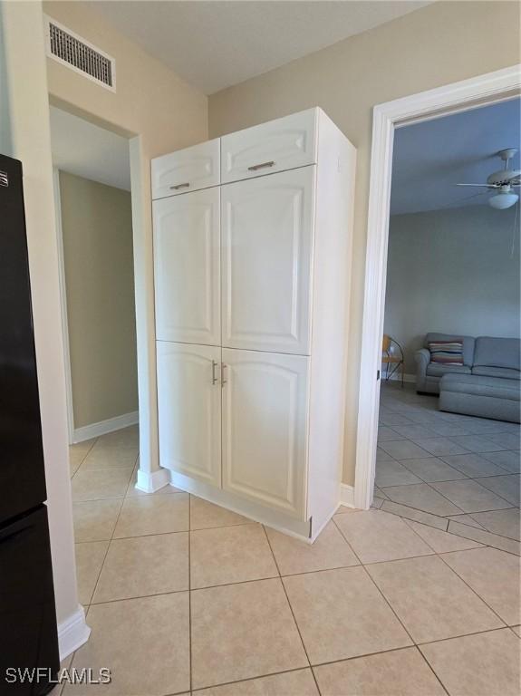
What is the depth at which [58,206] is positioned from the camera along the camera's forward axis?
2.96m

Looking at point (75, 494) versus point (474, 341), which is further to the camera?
point (474, 341)

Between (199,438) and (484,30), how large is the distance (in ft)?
8.33

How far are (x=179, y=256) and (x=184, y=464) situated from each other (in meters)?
1.34

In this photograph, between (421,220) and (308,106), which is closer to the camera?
(308,106)

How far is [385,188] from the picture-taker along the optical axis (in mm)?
1900

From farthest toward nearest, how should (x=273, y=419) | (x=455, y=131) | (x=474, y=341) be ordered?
1. (x=474, y=341)
2. (x=455, y=131)
3. (x=273, y=419)

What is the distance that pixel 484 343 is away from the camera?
4754 millimetres

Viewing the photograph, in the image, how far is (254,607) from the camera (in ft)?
4.78

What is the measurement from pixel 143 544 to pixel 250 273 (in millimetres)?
1567

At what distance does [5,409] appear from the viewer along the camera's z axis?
93 centimetres

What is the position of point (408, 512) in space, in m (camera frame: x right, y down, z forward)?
(0.93, 1.04, 2.15)

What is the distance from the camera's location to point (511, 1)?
1.50m

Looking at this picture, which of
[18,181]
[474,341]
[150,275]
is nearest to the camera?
[18,181]

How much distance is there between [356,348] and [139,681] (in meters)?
1.75

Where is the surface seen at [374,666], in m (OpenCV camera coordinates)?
(0.41, 1.14, 1.22)

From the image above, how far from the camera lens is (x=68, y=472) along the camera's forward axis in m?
1.21

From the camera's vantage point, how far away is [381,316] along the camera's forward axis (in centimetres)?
199

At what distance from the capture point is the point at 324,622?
1396 millimetres

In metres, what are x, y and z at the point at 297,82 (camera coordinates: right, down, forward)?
(0.22, -1.61, 2.06)

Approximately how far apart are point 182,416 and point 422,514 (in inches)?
64.3

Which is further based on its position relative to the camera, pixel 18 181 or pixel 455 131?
pixel 455 131

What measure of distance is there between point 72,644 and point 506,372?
500 centimetres
